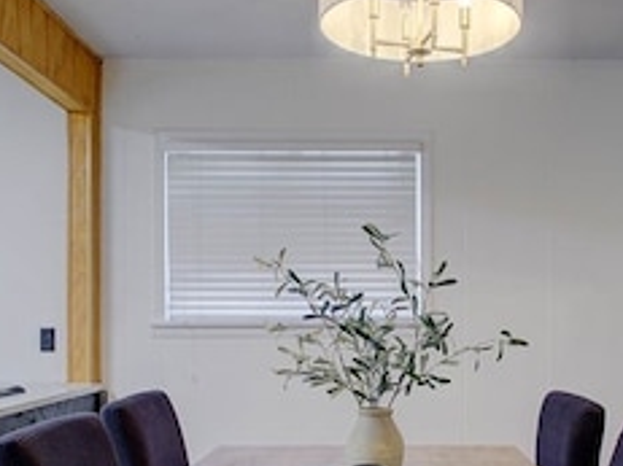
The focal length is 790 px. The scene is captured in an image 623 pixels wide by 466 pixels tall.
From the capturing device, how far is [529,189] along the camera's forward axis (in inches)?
148

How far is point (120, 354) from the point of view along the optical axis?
3.81 m

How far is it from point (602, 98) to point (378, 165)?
3.67 ft

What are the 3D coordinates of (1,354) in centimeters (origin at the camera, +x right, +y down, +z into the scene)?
(-142, 59, 378)

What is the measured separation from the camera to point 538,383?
11.9ft

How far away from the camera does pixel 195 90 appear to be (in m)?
3.94

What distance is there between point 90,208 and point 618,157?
249cm

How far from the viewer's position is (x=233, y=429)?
3.72m

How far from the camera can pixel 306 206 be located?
150 inches

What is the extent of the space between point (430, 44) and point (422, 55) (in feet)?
0.14

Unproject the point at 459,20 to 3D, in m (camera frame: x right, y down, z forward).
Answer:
(0.38, -0.52, 2.06)

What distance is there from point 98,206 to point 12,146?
0.47m

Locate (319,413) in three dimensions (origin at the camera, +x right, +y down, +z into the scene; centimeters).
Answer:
(5, 87, 370)

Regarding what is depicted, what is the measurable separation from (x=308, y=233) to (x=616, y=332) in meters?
1.54

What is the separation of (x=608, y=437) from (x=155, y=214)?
241 cm

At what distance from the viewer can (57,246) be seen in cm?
383

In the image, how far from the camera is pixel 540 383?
3615 millimetres

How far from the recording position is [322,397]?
3731mm
